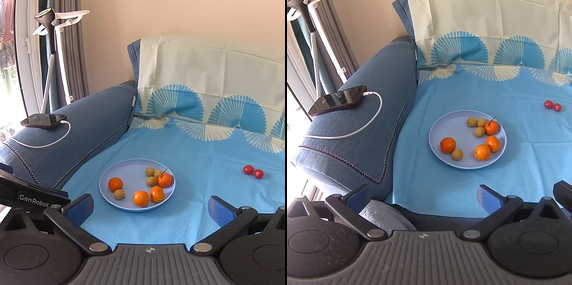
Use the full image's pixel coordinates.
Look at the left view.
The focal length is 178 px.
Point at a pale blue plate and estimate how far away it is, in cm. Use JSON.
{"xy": [127, 171], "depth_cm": 51.5}
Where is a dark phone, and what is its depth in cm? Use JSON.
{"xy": [43, 120], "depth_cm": 44.9}
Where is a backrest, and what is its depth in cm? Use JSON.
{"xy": [236, 74], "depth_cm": 64.3}
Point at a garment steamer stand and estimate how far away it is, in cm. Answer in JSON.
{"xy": [53, 34], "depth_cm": 64.3}
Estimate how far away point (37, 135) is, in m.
0.403
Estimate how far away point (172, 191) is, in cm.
42.4
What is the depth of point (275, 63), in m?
0.553
